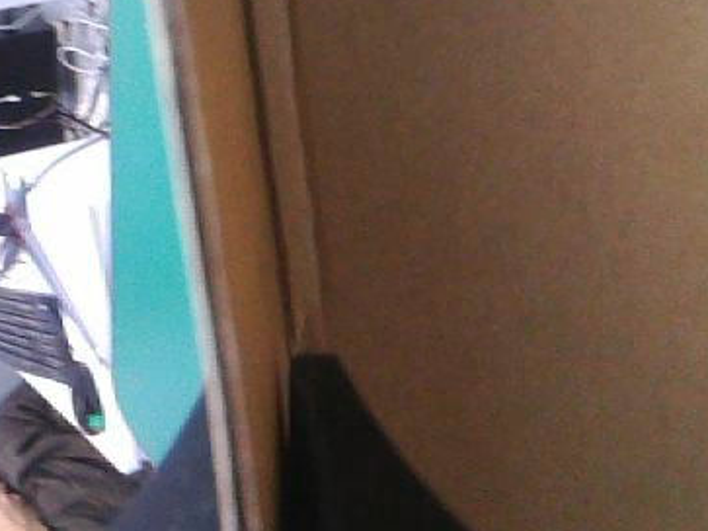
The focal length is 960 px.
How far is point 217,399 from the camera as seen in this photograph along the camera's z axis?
0.087 metres

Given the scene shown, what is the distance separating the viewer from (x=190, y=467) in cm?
9.1

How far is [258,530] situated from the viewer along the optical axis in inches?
3.32

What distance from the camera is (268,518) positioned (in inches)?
3.42

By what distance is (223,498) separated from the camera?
0.085 m

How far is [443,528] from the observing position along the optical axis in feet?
0.269

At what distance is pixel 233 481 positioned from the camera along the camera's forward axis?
0.087m

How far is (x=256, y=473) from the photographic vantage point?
0.295ft

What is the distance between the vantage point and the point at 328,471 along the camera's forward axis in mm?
90
